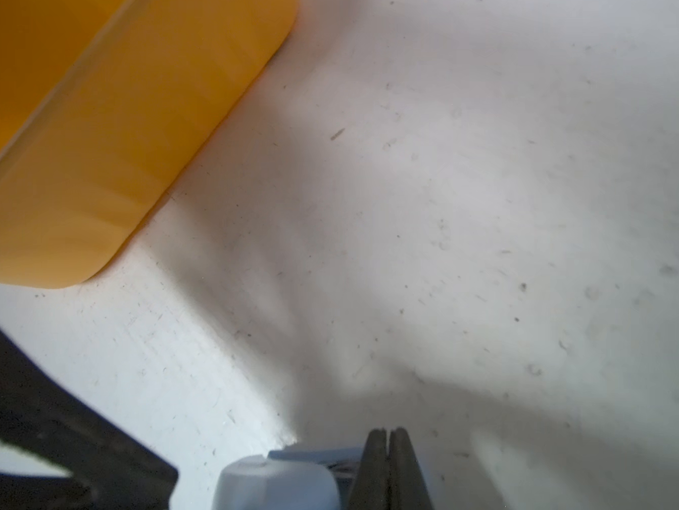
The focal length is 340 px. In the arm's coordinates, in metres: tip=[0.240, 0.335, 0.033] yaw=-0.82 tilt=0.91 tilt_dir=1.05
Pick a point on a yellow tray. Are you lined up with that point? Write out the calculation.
Yellow tray: pixel (73, 94)
Where the gripper would land if it went straight down: (405, 437)
Offset right in the picture ≈ -0.110 m
Offset up in the picture ≈ 0.114 m
Picture right, in the arm's axes = (cos(yaw), sin(yaw)) = (cos(-0.82), sin(-0.82)) = (0.682, -0.731)
Picture up, in the arm's axes = (-sin(yaw), cos(yaw)) = (0.731, 0.682)
Move = offset right × picture right + offset up × picture up = -0.110 × (0.682, -0.731) + 0.114 × (0.731, 0.682) = (0.008, 0.158) m
Goal = tip + move = (0.240, 0.335) + (0.008, 0.158) = (0.248, 0.493) m
Distance to move = √(0.008² + 0.158²) = 0.158 m
Lined up (within 0.02 m)? 0.158 ≥ 0.02, so no
